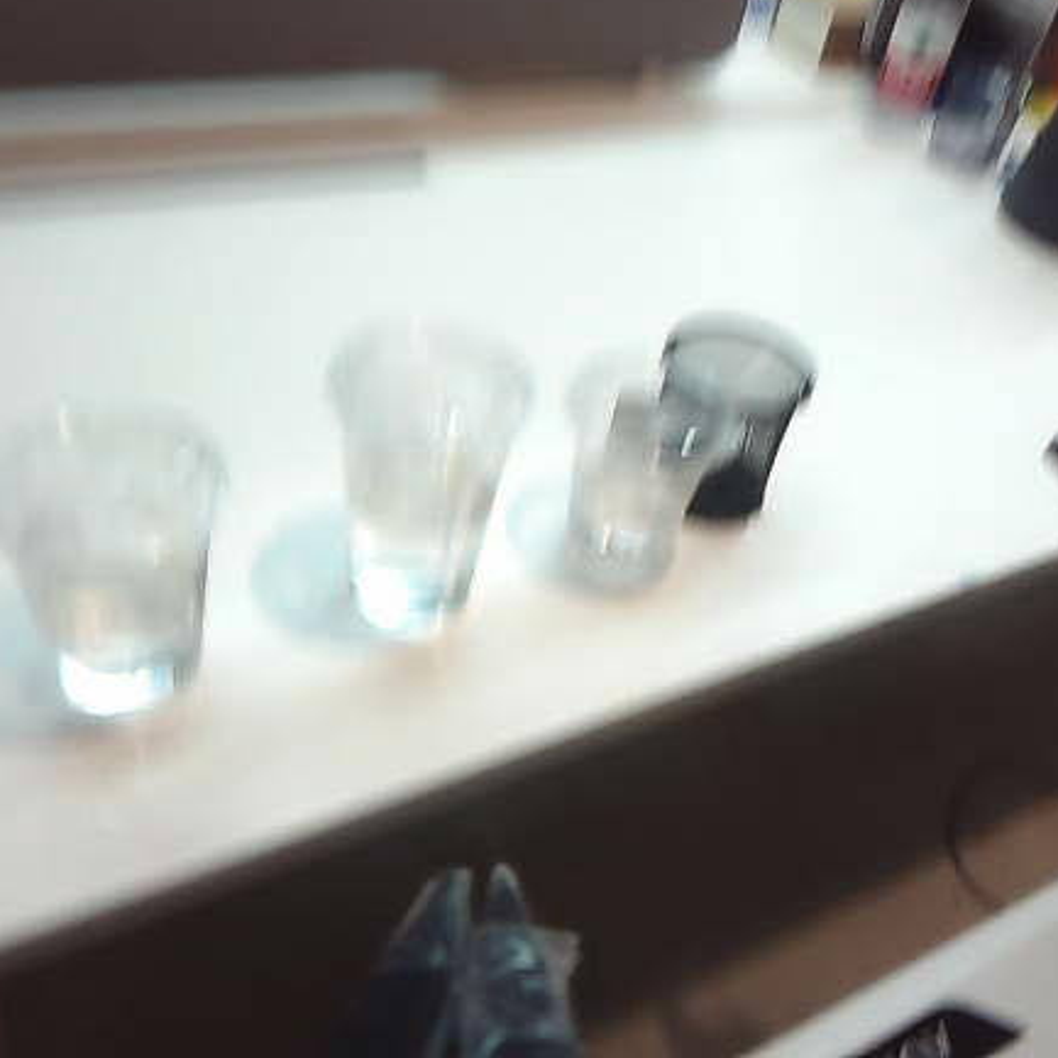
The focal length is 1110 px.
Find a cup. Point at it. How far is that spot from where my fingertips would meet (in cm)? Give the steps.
Where the fingertips would meet: at (476, 918), depth ≈ 9.5 cm
Cup: at (94, 497), depth ≈ 44.9 cm
Ahead = object depth - fingertip depth = 44.9 - 9.5 = 35.4 cm
Right of the fingertips ≈ -18.9 cm
Down from the fingertips ≈ -2.9 cm
Straight-line distance = √(ahead² + right² + down²) = √(35.4² + (-18.9)² + (-2.9)²) = 40.2 cm
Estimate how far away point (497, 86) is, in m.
1.11
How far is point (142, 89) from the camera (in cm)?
94.0
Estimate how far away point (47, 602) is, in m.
0.45
